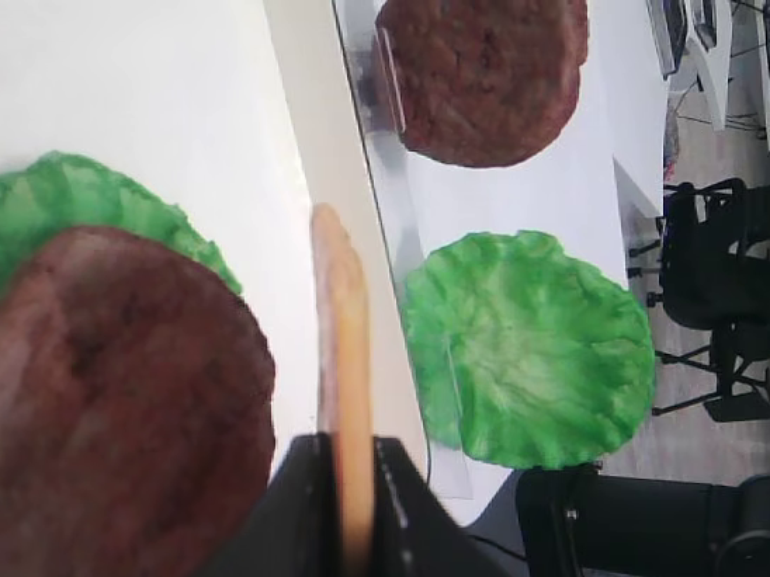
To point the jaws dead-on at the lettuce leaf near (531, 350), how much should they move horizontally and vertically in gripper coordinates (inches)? Right: 3.4 inches, then down: 2.4 inches
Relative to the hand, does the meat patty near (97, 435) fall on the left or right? Left
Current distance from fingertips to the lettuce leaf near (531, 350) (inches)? 8.2 inches
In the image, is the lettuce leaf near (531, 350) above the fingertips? Yes
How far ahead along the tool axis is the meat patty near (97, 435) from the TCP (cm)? 2.0 centimetres
